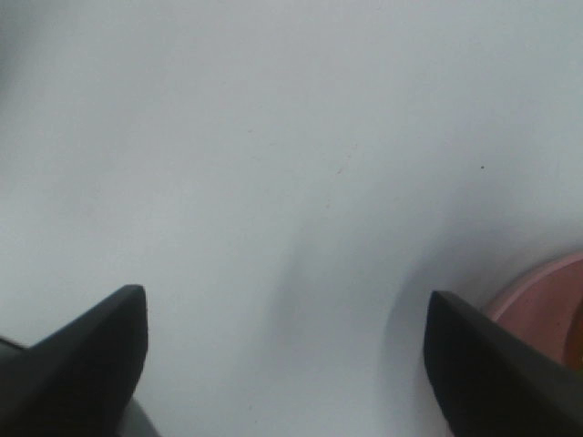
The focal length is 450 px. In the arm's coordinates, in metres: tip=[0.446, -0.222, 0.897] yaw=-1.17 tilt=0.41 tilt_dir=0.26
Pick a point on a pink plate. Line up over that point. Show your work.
Pink plate: pixel (547, 309)
Spot straight below the gripper: (271, 266)
Gap right in the picture ≈ 0.149 m
Gap up in the picture ≈ -0.021 m
Picture right, in the arm's axes = (cos(yaw), sin(yaw)) = (cos(-1.17), sin(-1.17)) = (0.390, -0.921)
Picture up, in the arm's axes = (-sin(yaw), cos(yaw)) = (0.921, 0.390)
Move = gap right · picture right + gap up · picture up = 0.149 · (0.390, -0.921) + (-0.021) · (0.921, 0.390) = (0.039, -0.145) m
New position = tip + move = (0.446, -0.222) + (0.039, -0.145) = (0.485, -0.367) m
Distance to move = √(0.039² + (-0.145)²) = 0.150 m
Lined up before the move (within 0.02 m)? 0.150 ≥ 0.02, so no
